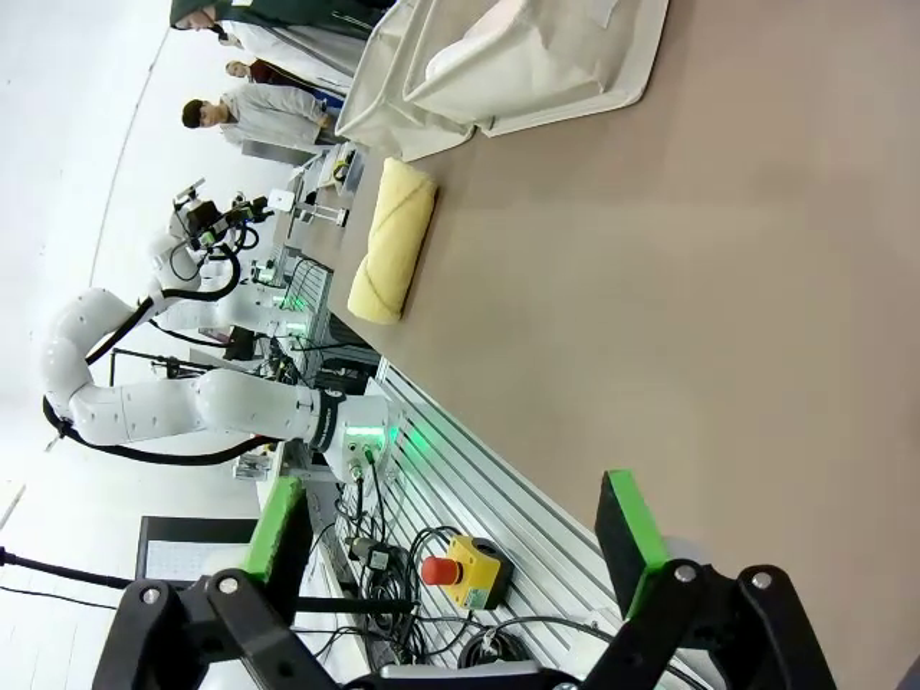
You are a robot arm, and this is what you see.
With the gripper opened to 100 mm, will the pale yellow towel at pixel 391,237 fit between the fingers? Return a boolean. true
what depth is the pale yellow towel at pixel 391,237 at approx. 68.0 cm
